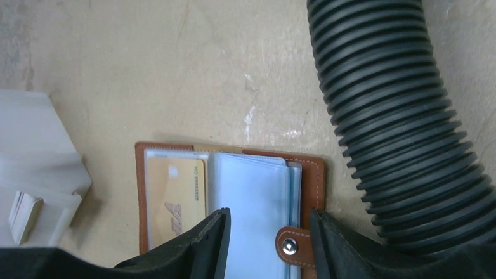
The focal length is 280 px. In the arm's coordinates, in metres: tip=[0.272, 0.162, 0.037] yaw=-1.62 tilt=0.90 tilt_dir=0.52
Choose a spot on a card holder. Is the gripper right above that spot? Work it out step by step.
Card holder: pixel (311, 164)
Where the gripper would land: (283, 199)
Error right in the picture ~ 0.014 m
Error up in the picture ~ 0.021 m
Picture right, in the arm's axes = (cos(yaw), sin(yaw)) = (cos(-1.62), sin(-1.62)) = (-0.049, -0.999)
Picture up, in the arm's axes = (-sin(yaw), cos(yaw)) = (0.999, -0.049)
Move = error right * picture right + error up * picture up = 0.014 * (-0.049, -0.999) + 0.021 * (0.999, -0.049) = (0.020, -0.015) m
Goal = tip + move = (0.272, 0.162) + (0.020, -0.015) = (0.292, 0.147) m
Length of the move = sqrt(0.020**2 + (-0.015)**2) = 0.025 m
Lined up (within 0.02 m)? 0.025 >= 0.02, so no
